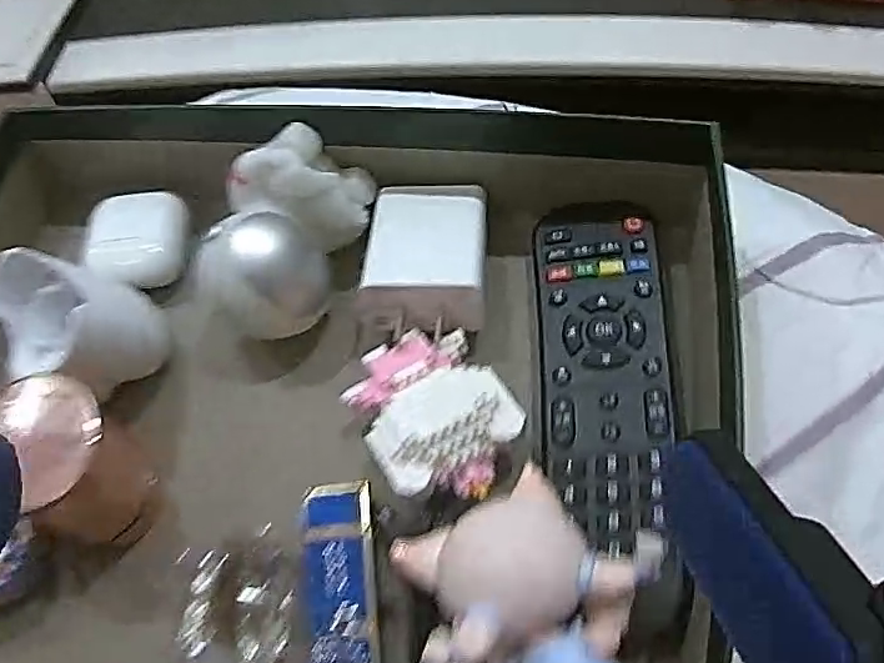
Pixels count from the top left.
Input: If a horizontal line swept down the image from its top edge, which would it touch first, the remote at (603, 330) or the copper cup at (90, 482)?
Output: The remote
Input: To keep a tool well away from the remote at (603, 330), on which side of the white charger at (430, 234) should it wait, left or right in the image?
Output: Left
Input: If this image loads line by line from the top down, which of the white charger at (430, 234) or the copper cup at (90, 482) appears on screen first?
Output: The white charger
Input: Is pulling the copper cup at (90, 482) to the left in the photo a way to move it away from the white charger at (430, 234)?
Output: Yes
